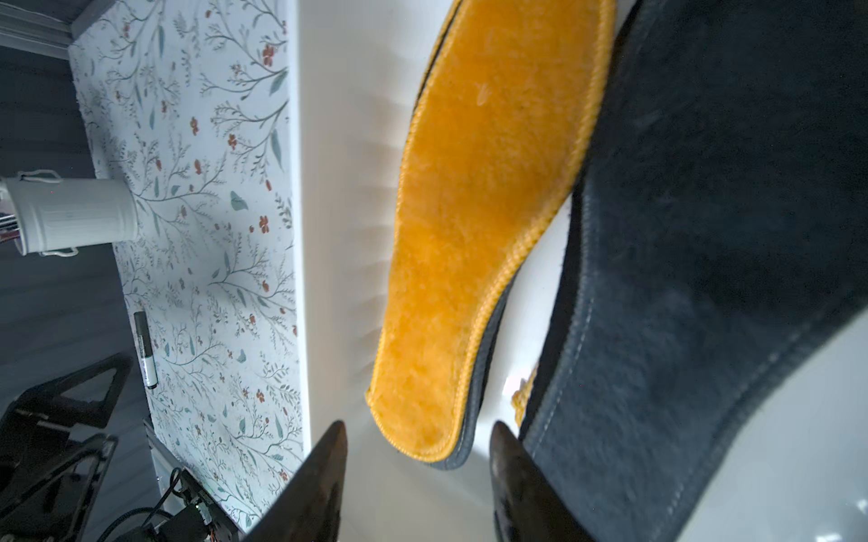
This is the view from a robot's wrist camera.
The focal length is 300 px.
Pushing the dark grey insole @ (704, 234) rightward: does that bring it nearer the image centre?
No.
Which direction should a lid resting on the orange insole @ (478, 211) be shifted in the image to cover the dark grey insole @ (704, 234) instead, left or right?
Right.
